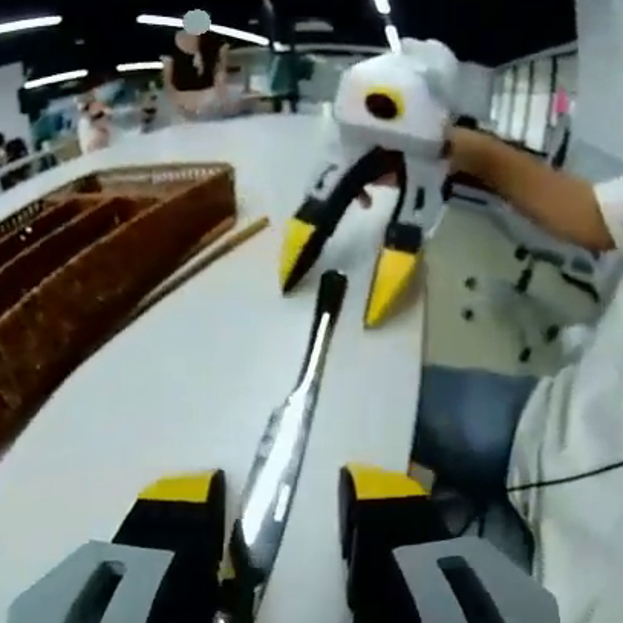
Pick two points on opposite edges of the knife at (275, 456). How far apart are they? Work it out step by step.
True span ≈ 1.9 cm
Edge pixels: (258, 452), (301, 464)
Apparent span = √((301 - 258)² + (464 - 452)²) = 45 px
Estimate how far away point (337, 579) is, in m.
0.09
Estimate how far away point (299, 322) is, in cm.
19.4
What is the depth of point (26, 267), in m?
0.20
